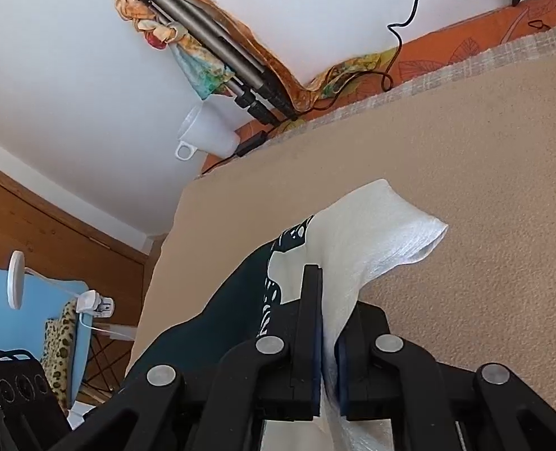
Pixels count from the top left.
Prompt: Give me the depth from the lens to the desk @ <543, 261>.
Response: 172 millimetres

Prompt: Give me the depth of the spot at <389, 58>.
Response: 392 millimetres

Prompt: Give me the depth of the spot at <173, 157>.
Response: 870 millimetres

